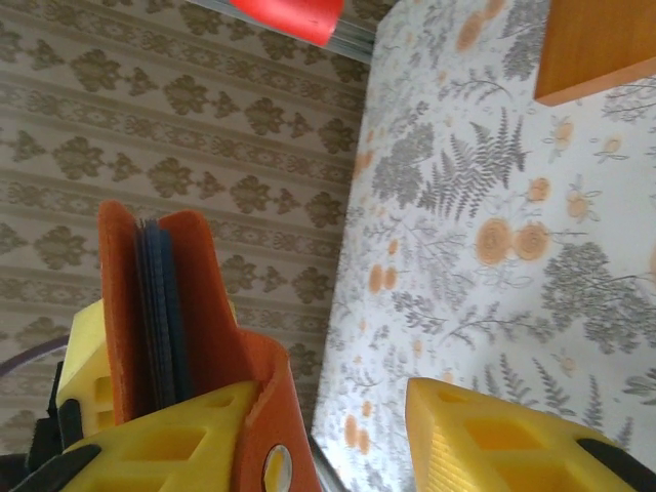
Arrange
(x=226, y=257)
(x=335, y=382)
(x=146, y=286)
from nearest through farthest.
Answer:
(x=146, y=286), (x=335, y=382), (x=226, y=257)

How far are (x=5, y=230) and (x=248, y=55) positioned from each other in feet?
1.551

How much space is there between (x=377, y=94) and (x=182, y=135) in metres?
0.328

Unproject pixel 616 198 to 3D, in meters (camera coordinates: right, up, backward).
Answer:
(0.174, 0.029, -0.242)

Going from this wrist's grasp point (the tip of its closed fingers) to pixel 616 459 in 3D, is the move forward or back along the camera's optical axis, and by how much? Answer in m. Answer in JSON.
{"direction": "back", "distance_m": 0.036}

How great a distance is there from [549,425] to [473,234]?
0.313 m

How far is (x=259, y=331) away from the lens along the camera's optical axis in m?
0.712

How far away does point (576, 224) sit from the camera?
0.866 feet

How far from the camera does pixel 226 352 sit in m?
0.093

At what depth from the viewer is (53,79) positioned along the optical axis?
0.606 metres

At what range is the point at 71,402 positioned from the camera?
4.74 inches

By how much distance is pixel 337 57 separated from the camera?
0.754 metres

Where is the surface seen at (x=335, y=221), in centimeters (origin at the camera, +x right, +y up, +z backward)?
(0.9, 4.5, -75.5)

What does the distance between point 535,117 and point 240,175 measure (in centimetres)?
50.1

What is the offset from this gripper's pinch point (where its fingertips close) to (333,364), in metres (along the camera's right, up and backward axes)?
(0.003, -0.148, -0.526)

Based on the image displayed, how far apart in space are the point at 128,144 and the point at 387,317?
0.493m

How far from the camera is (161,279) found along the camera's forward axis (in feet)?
0.299

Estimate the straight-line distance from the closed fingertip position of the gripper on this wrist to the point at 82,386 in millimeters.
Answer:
82

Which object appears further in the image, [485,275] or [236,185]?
[236,185]

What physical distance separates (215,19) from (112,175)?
318 mm

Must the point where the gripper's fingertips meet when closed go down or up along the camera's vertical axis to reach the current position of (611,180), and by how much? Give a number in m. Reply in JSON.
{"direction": "up", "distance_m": 0.076}

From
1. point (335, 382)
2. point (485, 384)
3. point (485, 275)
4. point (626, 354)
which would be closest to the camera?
point (626, 354)

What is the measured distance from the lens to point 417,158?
1.579 ft

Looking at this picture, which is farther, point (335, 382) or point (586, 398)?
point (335, 382)

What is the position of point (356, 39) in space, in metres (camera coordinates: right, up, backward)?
(0.046, 0.380, -0.733)

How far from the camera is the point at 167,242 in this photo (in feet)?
0.311

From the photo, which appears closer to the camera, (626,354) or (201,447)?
(201,447)
